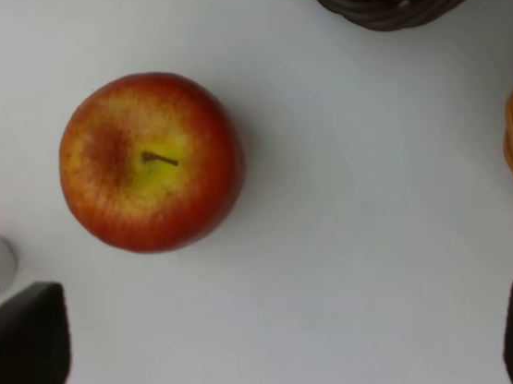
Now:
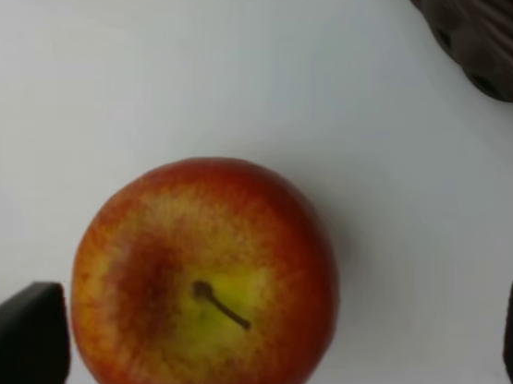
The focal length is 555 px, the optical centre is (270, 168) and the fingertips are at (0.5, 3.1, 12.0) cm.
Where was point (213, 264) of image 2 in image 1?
[151, 138]
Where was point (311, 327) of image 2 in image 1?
[219, 167]
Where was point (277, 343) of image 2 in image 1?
[198, 178]
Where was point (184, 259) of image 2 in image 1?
[132, 137]
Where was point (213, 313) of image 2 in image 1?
[156, 168]
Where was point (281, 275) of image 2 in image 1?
[196, 137]
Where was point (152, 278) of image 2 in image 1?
[113, 151]
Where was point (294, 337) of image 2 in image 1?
[208, 173]
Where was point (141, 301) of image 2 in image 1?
[108, 165]
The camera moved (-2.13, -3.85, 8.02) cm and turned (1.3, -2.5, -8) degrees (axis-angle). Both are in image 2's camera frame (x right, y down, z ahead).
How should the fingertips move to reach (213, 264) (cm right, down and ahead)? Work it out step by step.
In image 1: (151, 138)
Lens distortion: small
Without the rotation = (151, 138) rotated by (-1.3, 2.5, 8) degrees = (181, 136)
Shift in y = 136 - 264 = -128 px
Pixels from centre = 136 - 168 = -32 px
Depth = (focal length · move down - pixels from centre · move ahead) / shift = (555 · (-3.85) - (-32) · 8.02) / (-128) = (-2136.75 - (-256.64)) / (-128) = -1880.11 / (-128) = 14.7 cm
Right of the camera = (x - centre x) · depth / focal length = (213 - 270) · 14.7 / 555 = -1.5 cm
Down from the camera = (y - centre y) · depth / focal length = (264 - 168) · 14.7 / 555 = 2.5 cm
From the fingertips = (right, down, depth) - fingertips = (-1.5, 2.5, 14.7) - (0.5, 3.1, 12.0) = (-2.0, -0.6, 2.7) cm
Would the fingertips close on that exact spot? no
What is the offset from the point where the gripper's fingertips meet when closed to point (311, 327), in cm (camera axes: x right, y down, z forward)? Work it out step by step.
In image 1: (219, 167)
Lens distortion: small
Without the rotation = (219, 167) rotated by (-1.3, 2.5, 8) degrees = (243, 174)
Shift in y = 174 - 327 = -153 px
Pixels from centre = 174 - 168 = 6 px
Depth = (focal length · move down - pixels from centre · move ahead) / shift = (555 · (-3.85) - 6 · 8.02) / (-153) = (-2136.75 - 48.12) / (-153) = -2184.87 / (-153) = 14.3 cm
Right of the camera = (x - centre x) · depth / focal length = (311 - 270) · 14.3 / 555 = 1.1 cm
Down from the camera = (y - centre y) · depth / focal length = (327 - 168) · 14.3 / 555 = 4.1 cm
From the fingertips = (right, down, depth) - fingertips = (1.1, 4.1, 14.3) - (0.5, 3.1, 12.0) = (0.6, 1.0, 2.3) cm
Would the fingertips close on that exact spot? no
